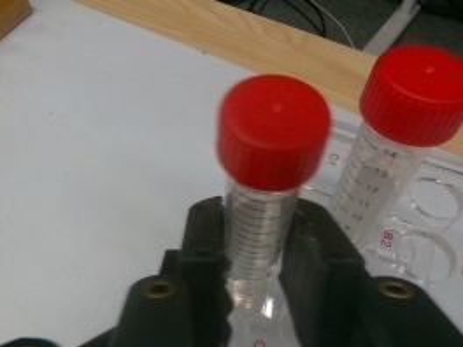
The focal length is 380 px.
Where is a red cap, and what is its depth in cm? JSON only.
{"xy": [276, 114], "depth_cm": 5.5}
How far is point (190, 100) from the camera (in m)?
0.256
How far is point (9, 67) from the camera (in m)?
0.277
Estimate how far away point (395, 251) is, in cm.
19.3
